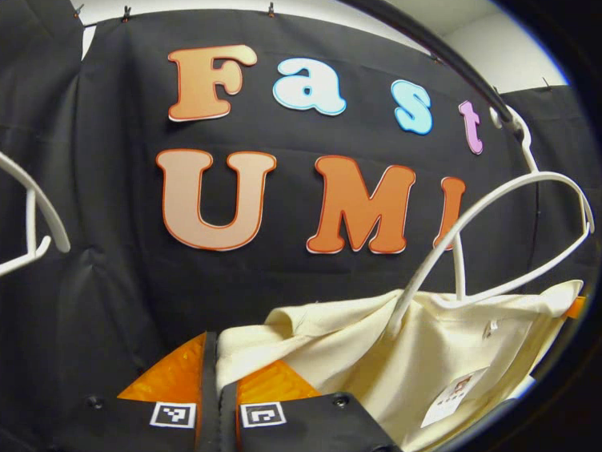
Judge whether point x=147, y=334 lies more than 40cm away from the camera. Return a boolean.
True
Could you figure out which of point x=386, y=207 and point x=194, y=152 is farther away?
Point x=386, y=207.
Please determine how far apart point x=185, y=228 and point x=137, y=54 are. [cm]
Approx. 68.1cm.
